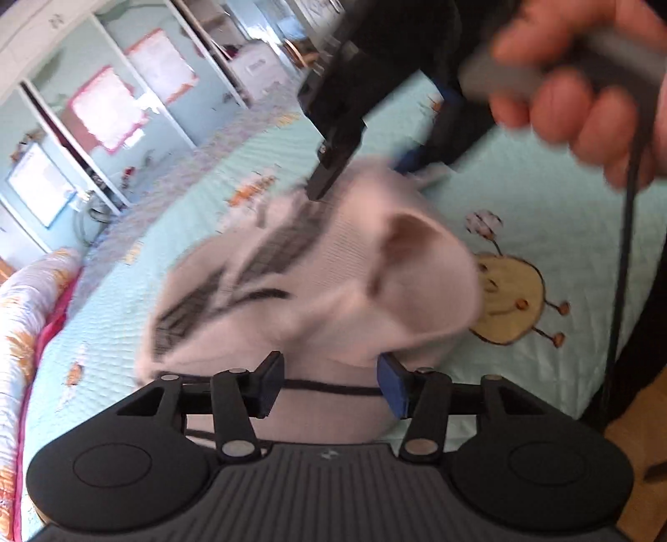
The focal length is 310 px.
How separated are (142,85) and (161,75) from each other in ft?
0.510

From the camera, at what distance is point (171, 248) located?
1.805 ft

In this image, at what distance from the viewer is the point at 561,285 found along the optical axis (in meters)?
0.154

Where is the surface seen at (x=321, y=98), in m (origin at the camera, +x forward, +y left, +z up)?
(0.116, 0.003, 0.079)

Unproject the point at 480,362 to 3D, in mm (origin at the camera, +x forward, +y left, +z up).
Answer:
(157, -86, -45)

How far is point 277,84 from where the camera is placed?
206.0cm

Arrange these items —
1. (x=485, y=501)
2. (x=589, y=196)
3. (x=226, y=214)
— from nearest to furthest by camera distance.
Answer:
1. (x=485, y=501)
2. (x=589, y=196)
3. (x=226, y=214)

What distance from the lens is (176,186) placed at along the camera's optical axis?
975 millimetres

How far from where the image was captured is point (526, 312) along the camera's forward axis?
155mm

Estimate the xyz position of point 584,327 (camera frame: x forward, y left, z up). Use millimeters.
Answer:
(132, -147, -26)

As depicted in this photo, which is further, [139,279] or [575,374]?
[139,279]

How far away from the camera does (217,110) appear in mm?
1994

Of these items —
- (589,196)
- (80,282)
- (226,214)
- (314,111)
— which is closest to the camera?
(314,111)

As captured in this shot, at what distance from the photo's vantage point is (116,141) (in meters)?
1.688

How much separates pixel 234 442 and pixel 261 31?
494.3 cm

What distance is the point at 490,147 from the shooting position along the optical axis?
272 mm

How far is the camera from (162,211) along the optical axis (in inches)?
33.24

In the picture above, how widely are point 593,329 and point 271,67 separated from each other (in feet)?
8.474

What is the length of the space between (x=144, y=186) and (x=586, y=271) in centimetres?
249.5

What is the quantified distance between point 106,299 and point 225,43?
2.391 m

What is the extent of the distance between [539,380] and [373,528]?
0.140 metres

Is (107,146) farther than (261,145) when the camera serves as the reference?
Yes

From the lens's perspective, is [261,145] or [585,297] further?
[261,145]
